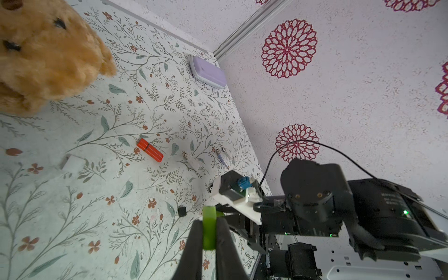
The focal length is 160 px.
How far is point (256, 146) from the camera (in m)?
0.799
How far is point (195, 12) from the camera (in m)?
0.531
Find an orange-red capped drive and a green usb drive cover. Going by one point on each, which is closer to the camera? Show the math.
Orange-red capped drive: at (150, 150), depth: about 29.9 cm
Green usb drive cover: at (209, 227), depth: about 8.5 cm
Comparison: 8.5 < 29.9
Closer to the camera: green usb drive cover
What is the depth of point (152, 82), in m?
0.371
